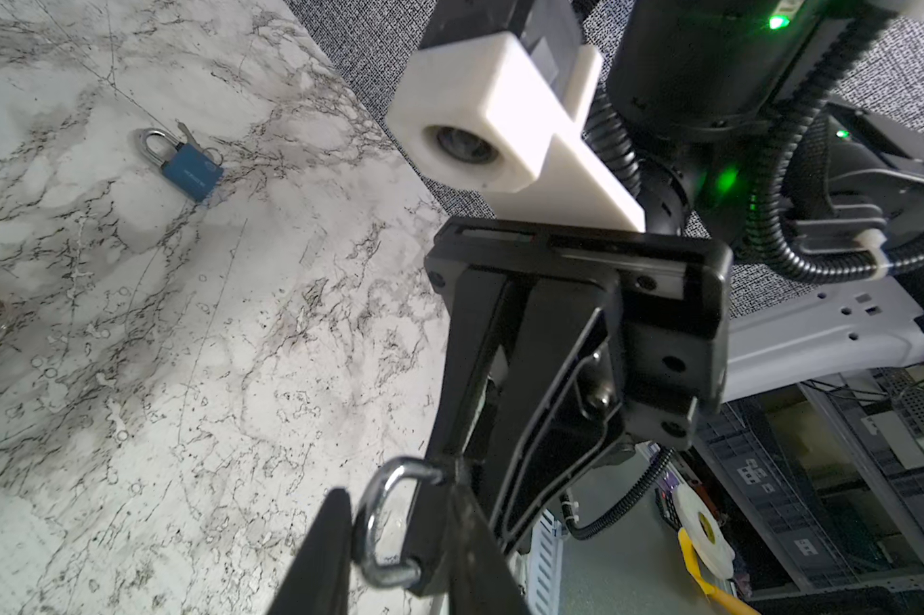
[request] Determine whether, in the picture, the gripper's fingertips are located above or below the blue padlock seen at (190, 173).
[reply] Below
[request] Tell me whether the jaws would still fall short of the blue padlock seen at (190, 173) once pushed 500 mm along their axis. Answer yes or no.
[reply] No
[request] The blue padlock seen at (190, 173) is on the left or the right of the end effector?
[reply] Left
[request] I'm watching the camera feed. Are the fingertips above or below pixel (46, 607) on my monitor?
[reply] Above
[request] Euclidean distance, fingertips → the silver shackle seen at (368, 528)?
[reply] Around 1.0 cm
